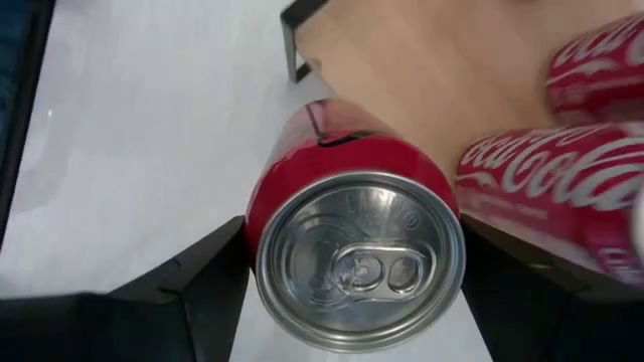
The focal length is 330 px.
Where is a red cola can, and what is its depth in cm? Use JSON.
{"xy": [354, 232], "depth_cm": 8.2}
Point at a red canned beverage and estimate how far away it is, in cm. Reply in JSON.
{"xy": [550, 181], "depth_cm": 13.2}
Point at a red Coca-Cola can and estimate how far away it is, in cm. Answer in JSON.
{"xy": [596, 74], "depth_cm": 17.5}
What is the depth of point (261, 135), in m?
0.359
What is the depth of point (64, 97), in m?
0.340
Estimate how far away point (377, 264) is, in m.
0.083
